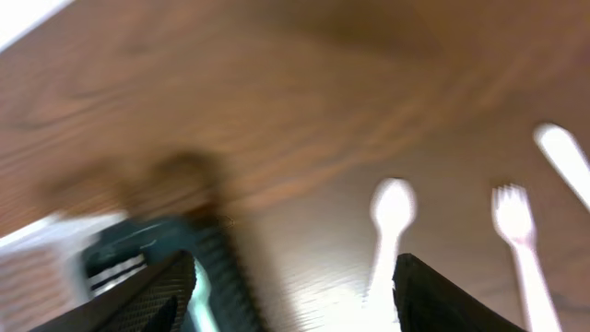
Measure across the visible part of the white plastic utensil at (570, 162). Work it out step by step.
Physical span ≈ 2.6 cm
Edge pixels: (559, 172), (583, 153)
Apparent span = sqrt((583 - 559)^2 + (172 - 153)^2) = 31 px
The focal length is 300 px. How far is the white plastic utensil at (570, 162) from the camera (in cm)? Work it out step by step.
Depth = focal length * physical span / apparent span = 300 * 2.6 / 31 = 25.2 cm
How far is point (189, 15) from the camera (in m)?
0.342
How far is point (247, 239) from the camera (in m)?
0.337
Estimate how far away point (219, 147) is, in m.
0.341
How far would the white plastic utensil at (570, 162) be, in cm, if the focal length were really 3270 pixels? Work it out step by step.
Depth = focal length * physical span / apparent span = 3270 * 2.6 / 31 = 274.3 cm
